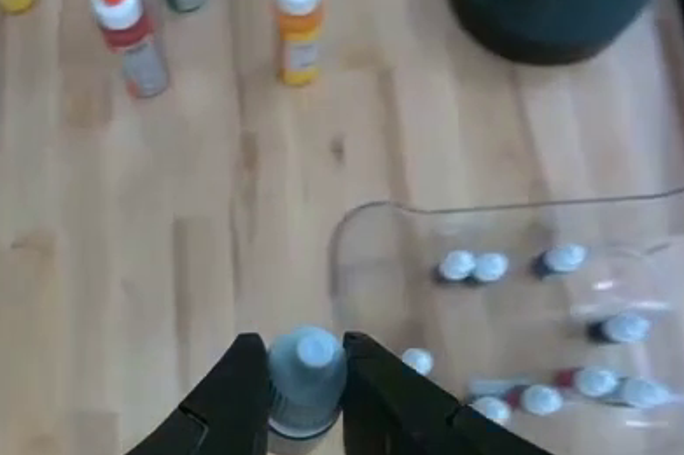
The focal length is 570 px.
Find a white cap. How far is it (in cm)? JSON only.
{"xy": [490, 270], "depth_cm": 36.5}
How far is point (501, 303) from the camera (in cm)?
39.9
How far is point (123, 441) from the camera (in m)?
0.390
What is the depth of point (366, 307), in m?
0.403
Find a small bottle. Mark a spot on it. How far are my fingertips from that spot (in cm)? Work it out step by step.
Where the fingertips would meet: pixel (314, 364), depth ≈ 10.9 cm
Small bottle: pixel (116, 2), depth ≈ 35.1 cm
Ahead = object depth − fingertip depth = 35.1 − 10.9 = 24.2 cm
Right of the fingertips ≈ -9.9 cm
Down from the fingertips ≈ -18.3 cm
Total distance = √(ahead² + right² + down²) = √(24.2² + (-9.9)² + (-18.3)²) = 31.9 cm
